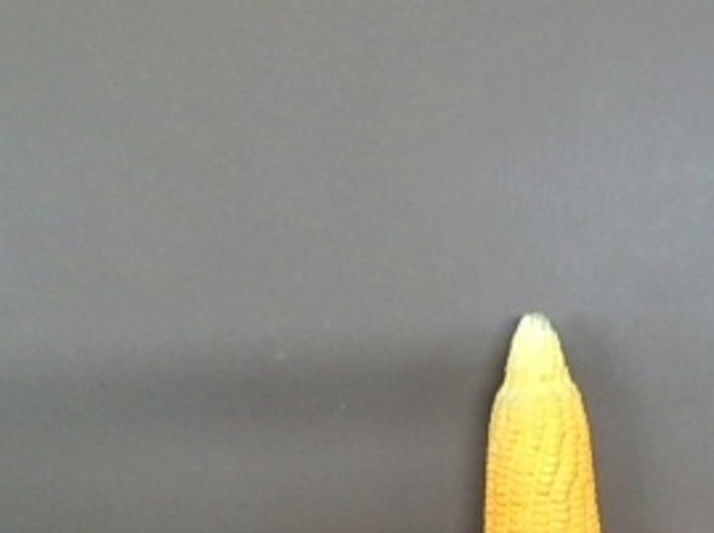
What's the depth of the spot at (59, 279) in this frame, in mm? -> 470mm
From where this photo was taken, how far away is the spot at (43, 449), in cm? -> 47.2cm
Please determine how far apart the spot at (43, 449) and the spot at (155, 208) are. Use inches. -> 4.6in
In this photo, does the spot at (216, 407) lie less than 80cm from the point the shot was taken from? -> yes
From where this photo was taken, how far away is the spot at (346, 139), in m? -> 0.446m
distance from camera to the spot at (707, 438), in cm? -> 41.4cm
